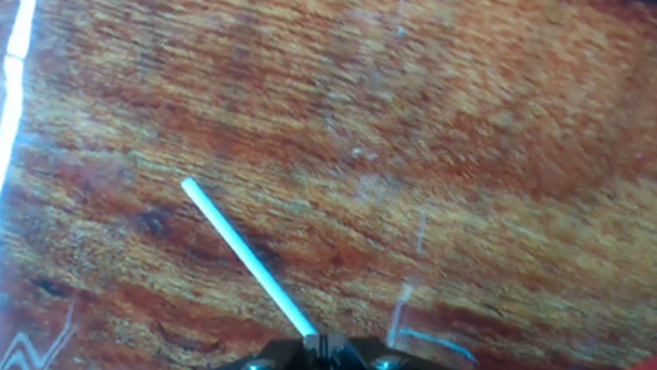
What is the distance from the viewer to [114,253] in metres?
0.345

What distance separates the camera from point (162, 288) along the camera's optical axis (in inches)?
13.66

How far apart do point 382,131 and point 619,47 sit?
101mm

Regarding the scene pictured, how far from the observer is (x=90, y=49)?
1.016 ft

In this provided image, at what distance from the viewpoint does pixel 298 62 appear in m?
0.295

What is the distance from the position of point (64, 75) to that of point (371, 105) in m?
0.143

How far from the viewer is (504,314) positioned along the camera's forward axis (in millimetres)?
316

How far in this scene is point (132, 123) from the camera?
0.319 m

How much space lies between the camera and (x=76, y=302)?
1.179 feet

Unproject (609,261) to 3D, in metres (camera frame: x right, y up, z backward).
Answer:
(0.122, -0.033, -0.298)

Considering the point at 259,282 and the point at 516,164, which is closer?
the point at 516,164

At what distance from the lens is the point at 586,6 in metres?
0.265

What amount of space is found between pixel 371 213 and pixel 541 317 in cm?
9.0

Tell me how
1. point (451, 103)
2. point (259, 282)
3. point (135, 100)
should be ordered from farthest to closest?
point (259, 282)
point (135, 100)
point (451, 103)

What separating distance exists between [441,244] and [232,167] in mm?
102

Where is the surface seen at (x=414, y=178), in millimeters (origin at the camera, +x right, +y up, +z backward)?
(38, 3, -303)

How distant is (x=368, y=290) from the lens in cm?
32.6

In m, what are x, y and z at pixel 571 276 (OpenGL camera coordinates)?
(0.107, -0.040, -0.304)

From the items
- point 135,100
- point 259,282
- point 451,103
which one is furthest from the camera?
point 259,282

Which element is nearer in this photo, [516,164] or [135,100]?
[516,164]

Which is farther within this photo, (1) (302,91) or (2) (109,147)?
(2) (109,147)

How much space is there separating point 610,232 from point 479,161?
0.064 metres

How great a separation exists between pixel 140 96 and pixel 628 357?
251mm
